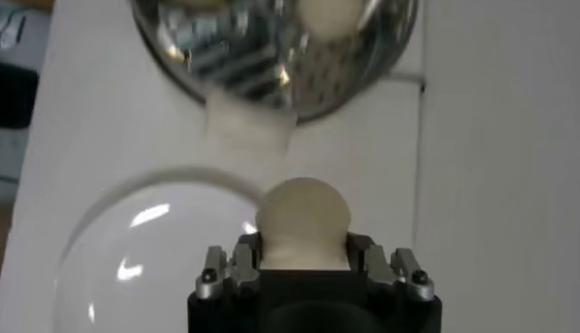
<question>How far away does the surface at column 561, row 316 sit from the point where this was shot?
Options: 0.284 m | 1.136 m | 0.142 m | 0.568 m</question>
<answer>0.568 m</answer>
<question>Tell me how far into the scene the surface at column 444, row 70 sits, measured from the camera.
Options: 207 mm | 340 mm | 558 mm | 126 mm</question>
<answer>558 mm</answer>
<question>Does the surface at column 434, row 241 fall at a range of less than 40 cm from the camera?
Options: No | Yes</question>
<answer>No</answer>
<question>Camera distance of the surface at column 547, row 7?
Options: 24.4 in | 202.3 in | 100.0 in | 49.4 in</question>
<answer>24.4 in</answer>
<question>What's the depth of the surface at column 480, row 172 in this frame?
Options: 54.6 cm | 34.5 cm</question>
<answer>54.6 cm</answer>
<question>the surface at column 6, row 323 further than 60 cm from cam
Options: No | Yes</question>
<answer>No</answer>
